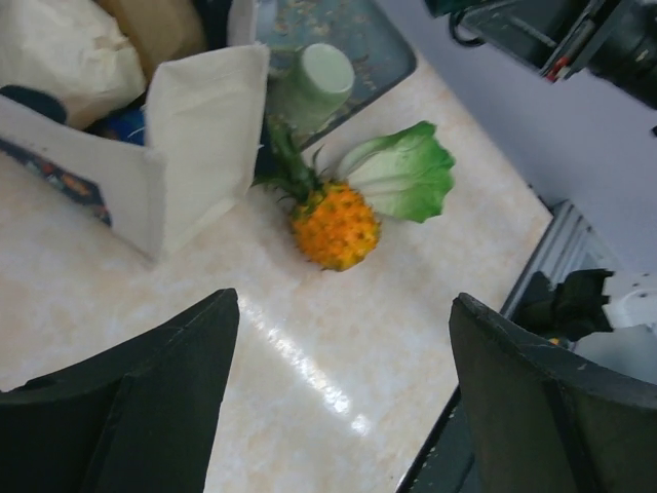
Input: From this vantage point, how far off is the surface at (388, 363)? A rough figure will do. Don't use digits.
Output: five hundred eighty millimetres
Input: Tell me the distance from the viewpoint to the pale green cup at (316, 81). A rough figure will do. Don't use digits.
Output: five hundred forty-seven millimetres
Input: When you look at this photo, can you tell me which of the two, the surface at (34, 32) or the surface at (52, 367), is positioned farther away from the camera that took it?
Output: the surface at (52, 367)
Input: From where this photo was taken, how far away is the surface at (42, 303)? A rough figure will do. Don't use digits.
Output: four hundred twenty-four millimetres
